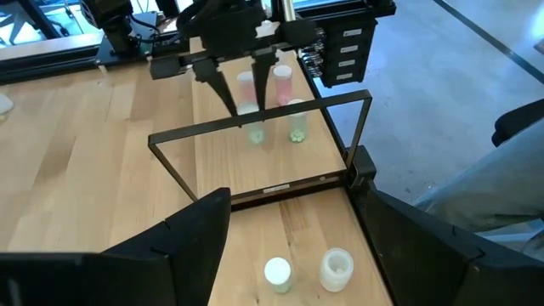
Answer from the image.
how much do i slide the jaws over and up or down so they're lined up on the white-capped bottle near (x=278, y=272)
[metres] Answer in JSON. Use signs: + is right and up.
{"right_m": -0.007, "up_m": -0.149}

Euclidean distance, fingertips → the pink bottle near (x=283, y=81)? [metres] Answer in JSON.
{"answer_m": 0.319}

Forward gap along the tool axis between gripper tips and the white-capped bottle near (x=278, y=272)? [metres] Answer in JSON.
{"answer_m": 0.123}

